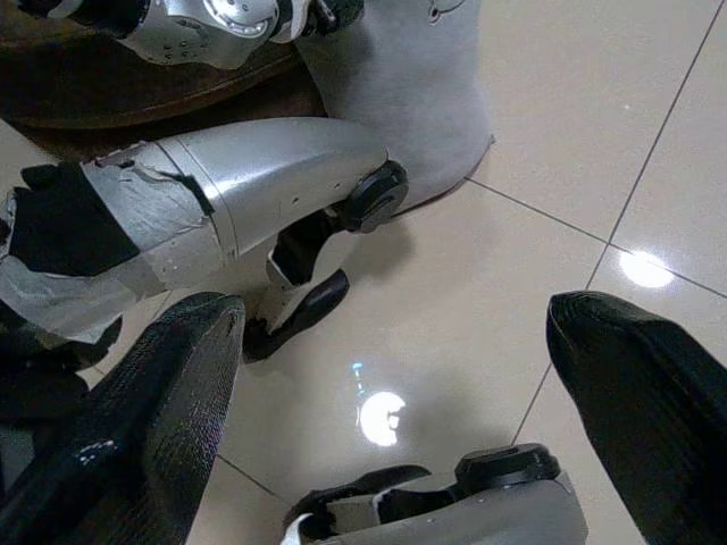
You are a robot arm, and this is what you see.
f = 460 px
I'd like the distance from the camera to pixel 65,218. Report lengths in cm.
23.5 centimetres.

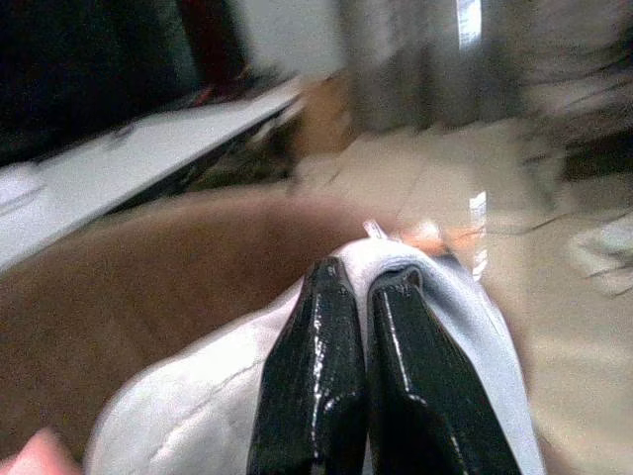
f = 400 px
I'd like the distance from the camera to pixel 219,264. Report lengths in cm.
52.7 centimetres.

